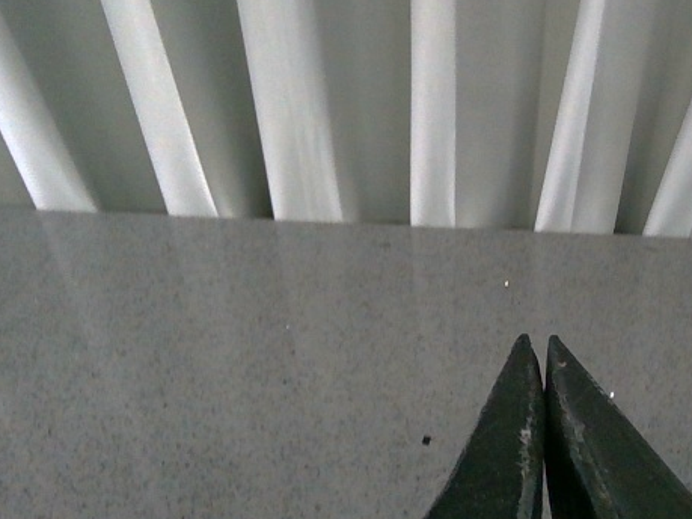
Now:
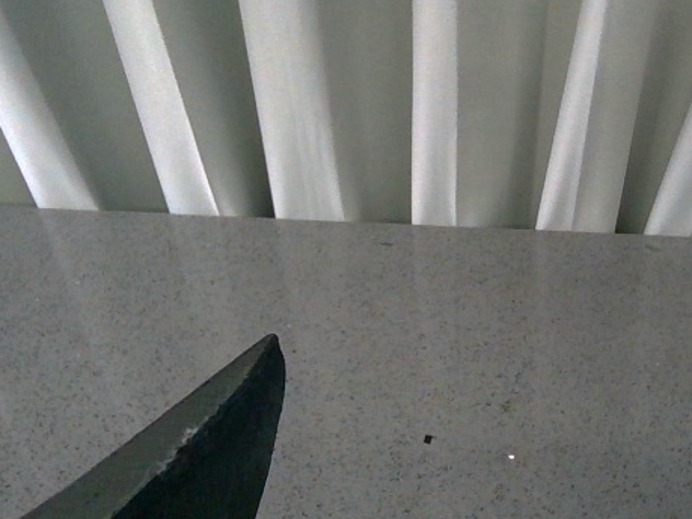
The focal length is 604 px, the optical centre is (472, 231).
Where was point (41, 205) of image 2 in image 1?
[40, 207]
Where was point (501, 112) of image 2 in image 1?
[499, 113]
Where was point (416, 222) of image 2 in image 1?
[415, 223]
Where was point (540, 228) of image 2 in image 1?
[539, 229]
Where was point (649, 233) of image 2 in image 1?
[647, 233]
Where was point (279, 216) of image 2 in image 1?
[278, 217]
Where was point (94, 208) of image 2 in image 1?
[93, 210]
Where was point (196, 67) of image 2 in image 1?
[195, 68]
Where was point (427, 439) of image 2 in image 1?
[425, 441]
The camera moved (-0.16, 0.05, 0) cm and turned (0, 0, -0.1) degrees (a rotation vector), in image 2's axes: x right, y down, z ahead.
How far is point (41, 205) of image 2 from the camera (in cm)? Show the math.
Match in image 1: (40, 207)
Lens distortion: small
With the camera's turn undone = (40, 207) rotated by (0, 0, 0.1) degrees = (40, 206)
Shift in x = 40 - 41 = -1 px, too small to triangulate
Depth by eye ≈ 66.5 cm
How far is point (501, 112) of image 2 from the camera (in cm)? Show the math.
Match in image 1: (499, 113)
Lens distortion: small
With the camera's turn undone = (499, 113) rotated by (0, 0, 0.1) degrees = (499, 113)
Shift in x = 499 - 501 = -2 px, too small to triangulate
Depth by eye ≈ 58.7 cm
